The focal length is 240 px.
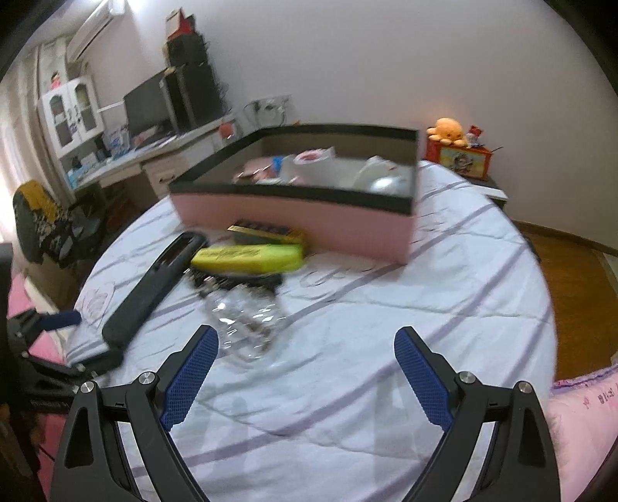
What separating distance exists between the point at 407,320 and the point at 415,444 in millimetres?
79

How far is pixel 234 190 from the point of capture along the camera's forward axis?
20.8 cm

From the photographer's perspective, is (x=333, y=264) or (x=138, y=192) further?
(x=138, y=192)

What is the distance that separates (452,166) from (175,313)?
1.220 meters

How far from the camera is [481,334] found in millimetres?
120

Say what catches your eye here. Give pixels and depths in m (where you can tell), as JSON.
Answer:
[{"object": "pink cover", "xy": [579, 425]}, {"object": "orange plush", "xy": [448, 131], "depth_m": 0.815}, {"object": "remote", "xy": [155, 286], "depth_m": 0.183}]

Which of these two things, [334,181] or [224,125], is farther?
[224,125]

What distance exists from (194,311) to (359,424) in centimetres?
14.4

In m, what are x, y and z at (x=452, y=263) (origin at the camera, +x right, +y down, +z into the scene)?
(0.122, -0.001, 0.169)

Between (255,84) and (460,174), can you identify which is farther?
(255,84)

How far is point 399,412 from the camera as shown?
0.329 feet

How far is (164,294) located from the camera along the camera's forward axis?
186 millimetres

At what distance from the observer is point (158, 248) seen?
0.250m

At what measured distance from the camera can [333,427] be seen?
0.333 ft

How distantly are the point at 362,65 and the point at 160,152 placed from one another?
1070 millimetres

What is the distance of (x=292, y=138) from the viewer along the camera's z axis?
37.6 centimetres

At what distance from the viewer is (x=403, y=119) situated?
1.013 m

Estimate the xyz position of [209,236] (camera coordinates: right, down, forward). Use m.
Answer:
(-0.104, -0.031, 0.248)
